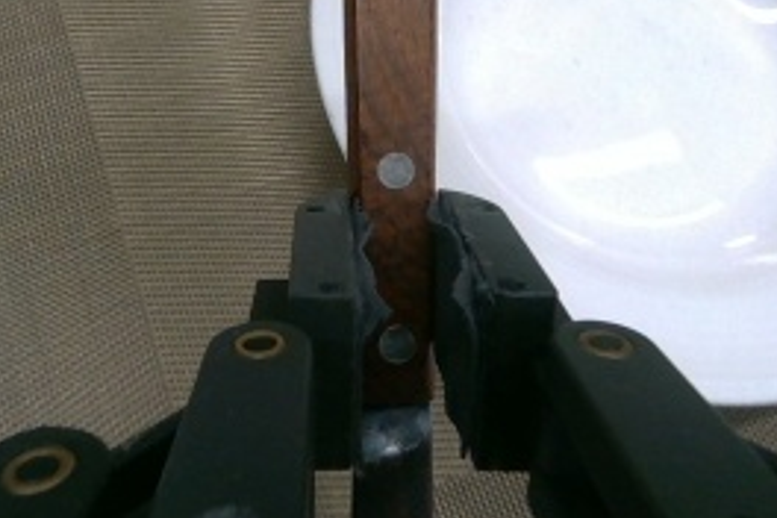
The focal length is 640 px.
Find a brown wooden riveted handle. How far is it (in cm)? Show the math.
Location: (392, 51)
Edges: (348, 145), (434, 145)
Apparent size = 434 − 348 = 86 px
True size ≈ 1.3 cm
Depth = focal length × true size / apparent size = 640 × 1.3 / 86 = 9.7 cm
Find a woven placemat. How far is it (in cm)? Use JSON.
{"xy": [125, 151], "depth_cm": 20.6}
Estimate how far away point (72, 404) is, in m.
0.182
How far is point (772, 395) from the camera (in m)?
0.160
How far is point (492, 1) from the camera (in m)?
0.218
